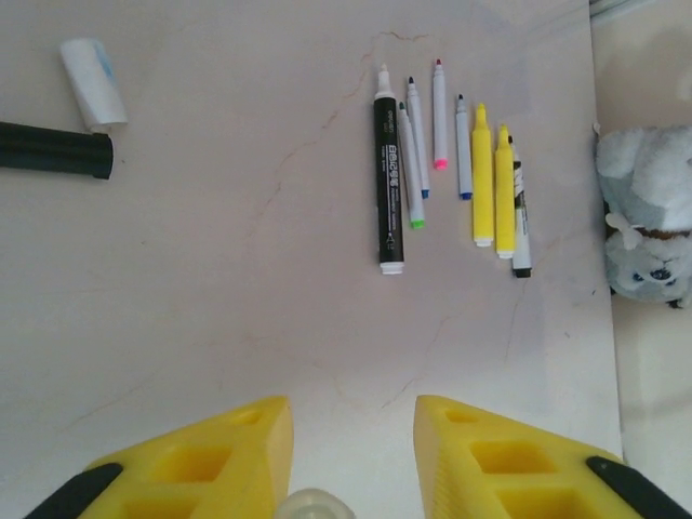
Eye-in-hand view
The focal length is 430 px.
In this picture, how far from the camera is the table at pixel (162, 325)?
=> 17.9 cm
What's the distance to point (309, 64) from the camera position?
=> 24.5 cm
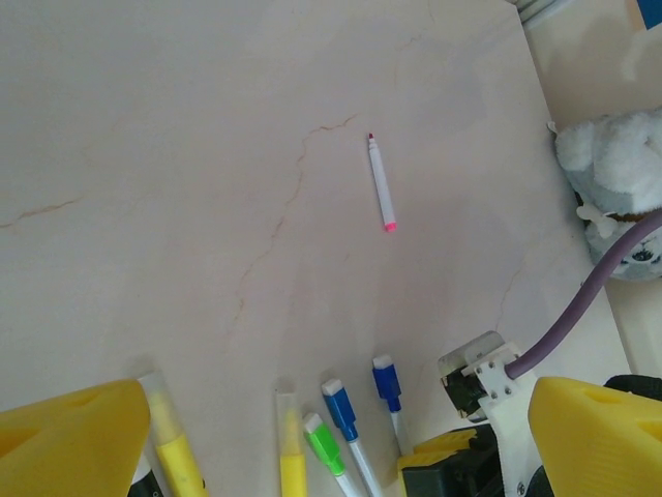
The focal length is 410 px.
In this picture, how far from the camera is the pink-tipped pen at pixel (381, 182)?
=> 34.6 cm
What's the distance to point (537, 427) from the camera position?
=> 9.2 cm
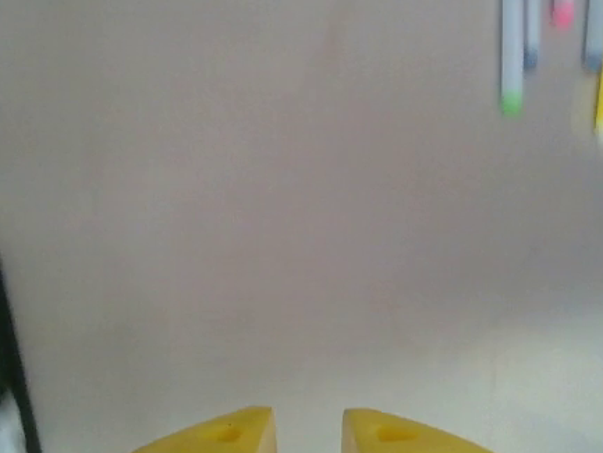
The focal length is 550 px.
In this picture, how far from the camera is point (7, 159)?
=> 14.7 cm
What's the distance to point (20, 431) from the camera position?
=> 15.0 cm
